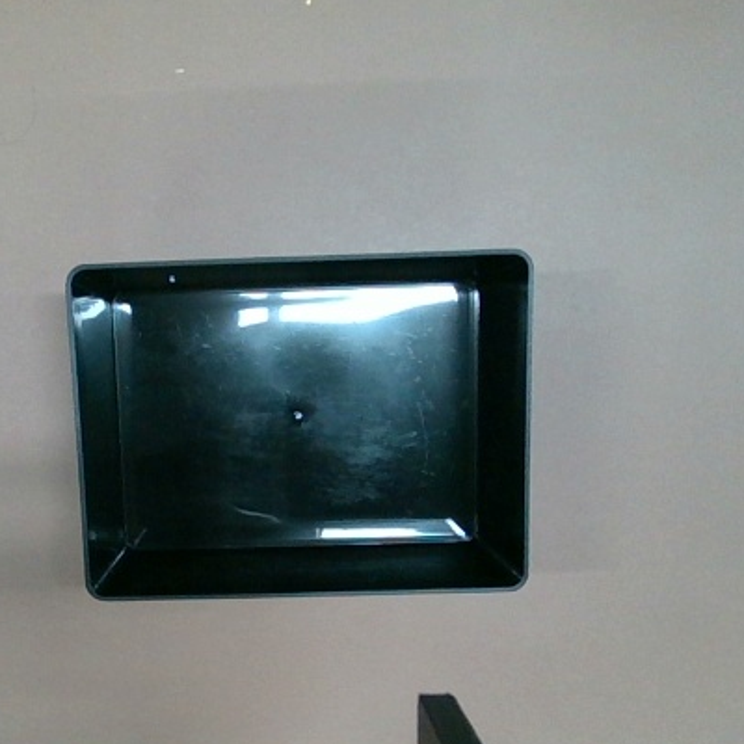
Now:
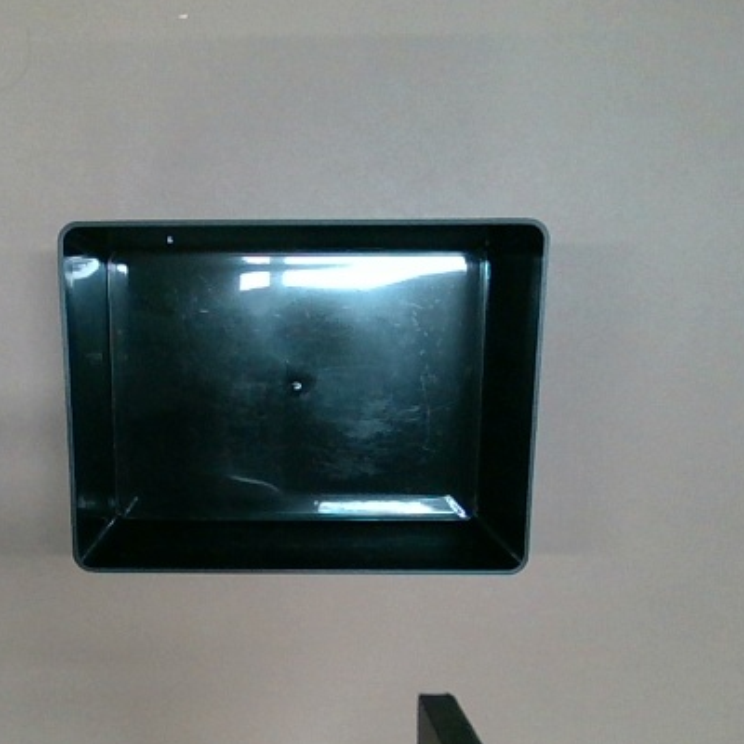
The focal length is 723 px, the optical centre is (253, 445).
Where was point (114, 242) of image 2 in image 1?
[119, 283]
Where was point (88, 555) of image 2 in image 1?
[100, 584]
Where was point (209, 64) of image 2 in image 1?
[205, 113]
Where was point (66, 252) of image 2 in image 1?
[74, 293]
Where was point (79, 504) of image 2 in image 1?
[90, 537]
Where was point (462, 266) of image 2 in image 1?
[452, 296]
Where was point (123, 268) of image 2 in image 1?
[127, 308]
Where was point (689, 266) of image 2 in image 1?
[669, 290]
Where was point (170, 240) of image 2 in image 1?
[172, 280]
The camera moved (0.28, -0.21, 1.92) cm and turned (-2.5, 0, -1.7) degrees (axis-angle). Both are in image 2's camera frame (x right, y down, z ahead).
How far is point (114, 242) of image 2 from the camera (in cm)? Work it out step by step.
Match in image 1: (119, 283)
Lens distortion: small
Without the rotation = (119, 283) rotated by (2.5, 0, 1.7) degrees = (123, 246)
Disparity in x = 123 - 114 = 9 px, too small to triangulate
Depth by eye ~ 51.9 cm
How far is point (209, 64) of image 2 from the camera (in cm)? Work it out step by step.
Match in image 1: (205, 113)
Lens distortion: small
Without the rotation = (205, 113) rotated by (2.5, 0, 1.7) degrees = (215, 73)
Disparity in y = 73 - 64 = 9 px, too small to triangulate
Depth by eye ~ 54.3 cm
